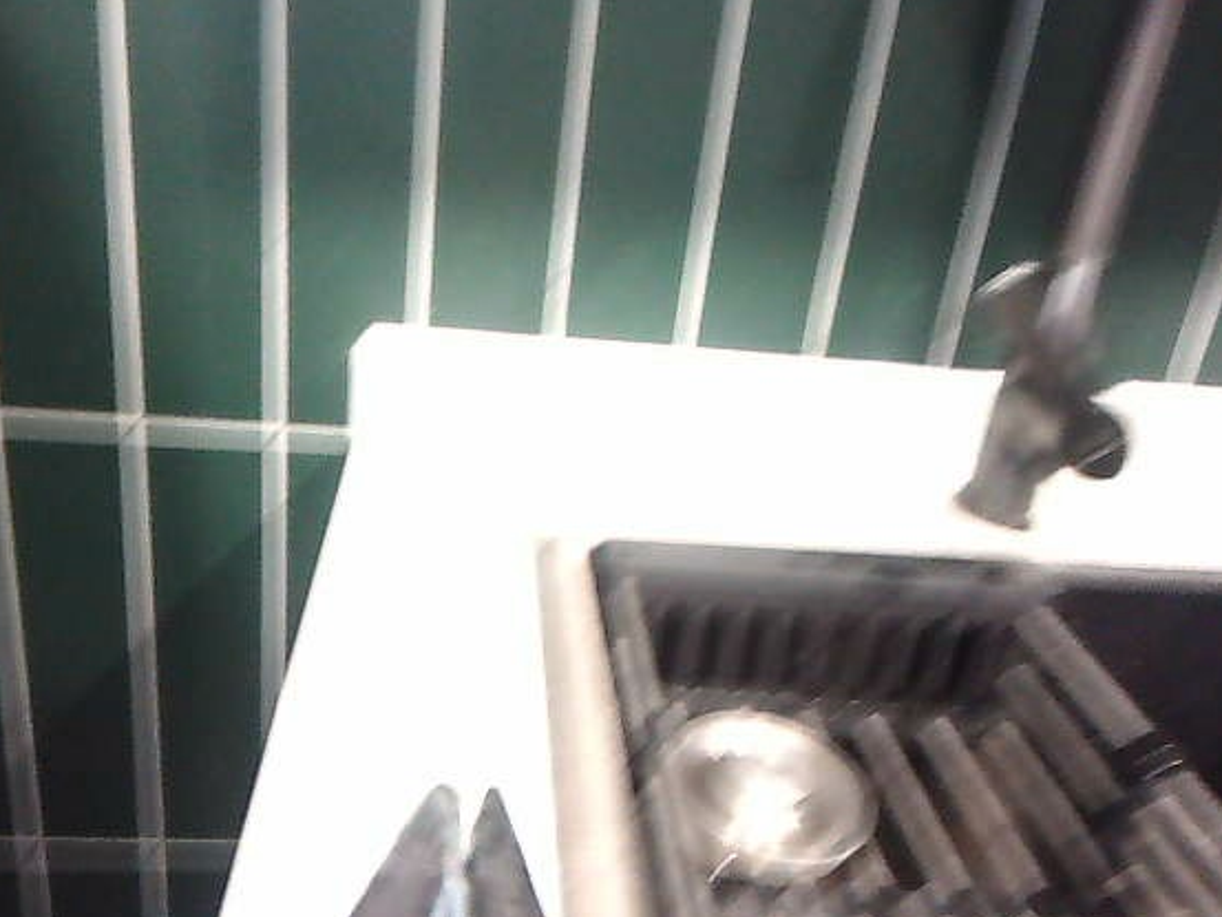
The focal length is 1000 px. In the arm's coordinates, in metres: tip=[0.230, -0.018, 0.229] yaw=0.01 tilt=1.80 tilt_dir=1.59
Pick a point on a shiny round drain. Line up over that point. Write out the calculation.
Shiny round drain: pixel (765, 789)
Going straight down, the gripper lands: below the image
Offset right in the image ~ 0.101 m
Offset up in the image ~ 0.265 m
Image right, in the arm's axes = (cos(yaw), sin(yaw)) = (cos(0.01), sin(0.01)) = (1.000, 0.010)
Image up, in the arm's axes = (-sin(yaw), cos(yaw)) = (-0.010, 1.000)
Move = offset right * image right + offset up * image up = 0.101 * (1.000, 0.010) + 0.265 * (-0.010, 1.000) = (0.098, 0.266) m
New position = tip + move = (0.230, -0.018) + (0.098, 0.266) = (0.328, 0.248) m
Distance to move = sqrt(0.098**2 + 0.266**2) = 0.283 m
Lined up to begin with (within 0.02 m)? 0.283 >= 0.02, so no
